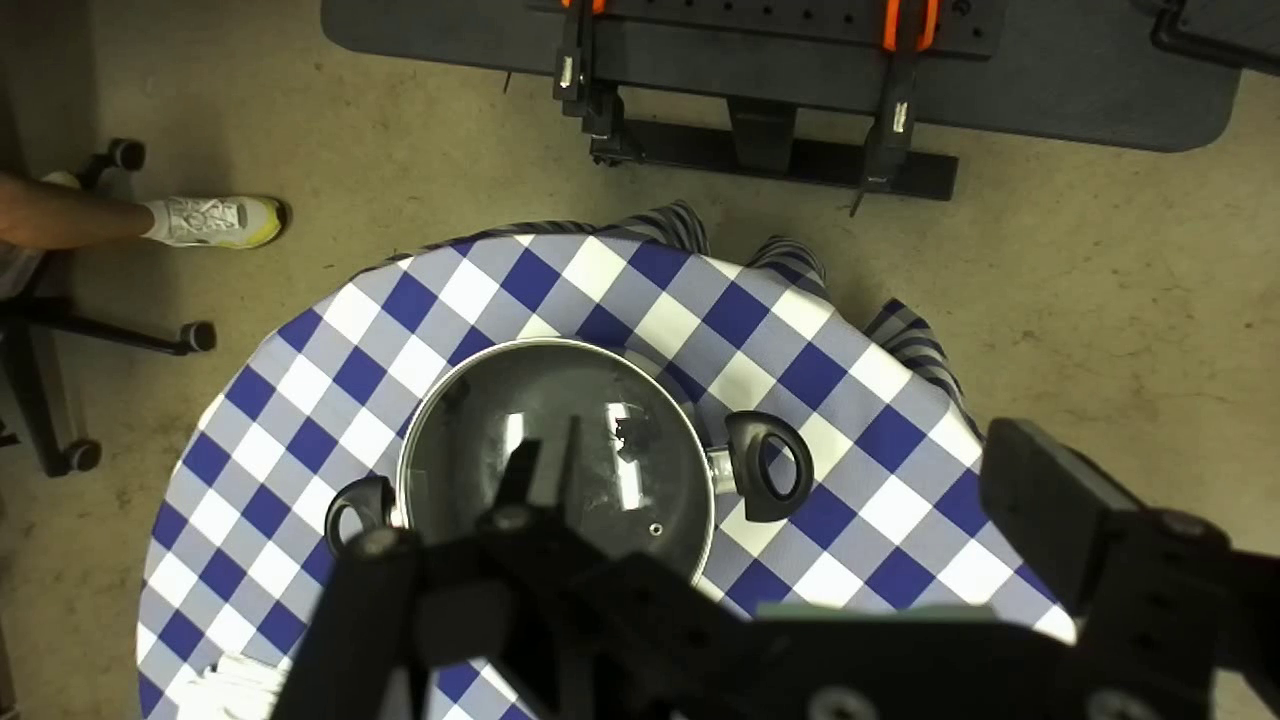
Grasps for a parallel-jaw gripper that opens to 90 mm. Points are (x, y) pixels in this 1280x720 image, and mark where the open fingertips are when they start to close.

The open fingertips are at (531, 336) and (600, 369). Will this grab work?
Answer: No

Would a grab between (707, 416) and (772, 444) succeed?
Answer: No

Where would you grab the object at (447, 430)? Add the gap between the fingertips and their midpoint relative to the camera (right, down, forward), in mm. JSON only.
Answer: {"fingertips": [[572, 384], [580, 322]], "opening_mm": 48, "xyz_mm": [-48, -5, 562]}

